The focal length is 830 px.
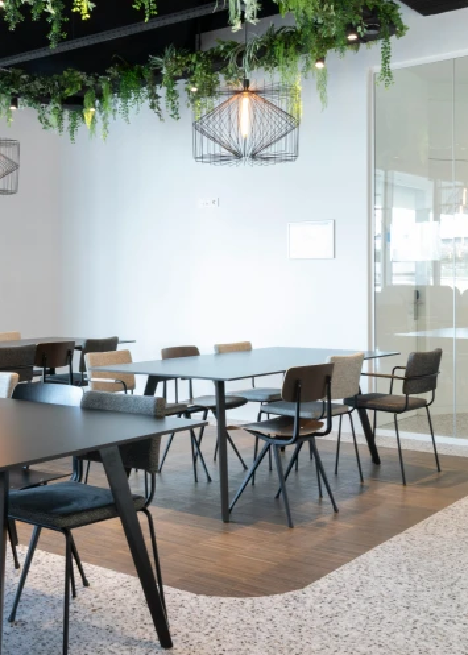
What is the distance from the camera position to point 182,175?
8651 mm

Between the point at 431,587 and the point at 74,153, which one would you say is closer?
the point at 431,587

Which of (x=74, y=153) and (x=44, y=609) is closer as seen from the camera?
(x=44, y=609)

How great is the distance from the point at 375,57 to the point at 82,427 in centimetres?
551

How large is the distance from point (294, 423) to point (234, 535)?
81cm

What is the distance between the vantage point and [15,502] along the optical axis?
277 cm

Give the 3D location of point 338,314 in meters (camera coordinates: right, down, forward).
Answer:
(0.93, -0.11, 7.52)

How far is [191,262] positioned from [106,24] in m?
2.64

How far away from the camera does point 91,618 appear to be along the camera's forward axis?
3.01 meters

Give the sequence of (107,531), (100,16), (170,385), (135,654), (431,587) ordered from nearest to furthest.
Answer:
(135,654) < (431,587) < (107,531) < (100,16) < (170,385)

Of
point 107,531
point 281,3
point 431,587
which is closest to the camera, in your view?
point 431,587

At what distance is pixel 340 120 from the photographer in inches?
294

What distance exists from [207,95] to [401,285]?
7.63 ft

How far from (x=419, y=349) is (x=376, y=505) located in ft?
8.93

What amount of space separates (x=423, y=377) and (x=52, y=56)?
4317 millimetres

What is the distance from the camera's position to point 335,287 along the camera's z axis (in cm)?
753

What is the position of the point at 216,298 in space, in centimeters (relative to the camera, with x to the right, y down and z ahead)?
(-18, -29, 841)

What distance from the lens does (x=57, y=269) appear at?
975 cm

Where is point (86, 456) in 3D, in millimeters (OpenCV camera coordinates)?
(-508, 444, 2794)

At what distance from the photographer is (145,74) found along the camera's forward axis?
7.73 meters

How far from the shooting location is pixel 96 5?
646 centimetres

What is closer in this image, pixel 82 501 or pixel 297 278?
pixel 82 501

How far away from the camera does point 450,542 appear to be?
13.3 ft
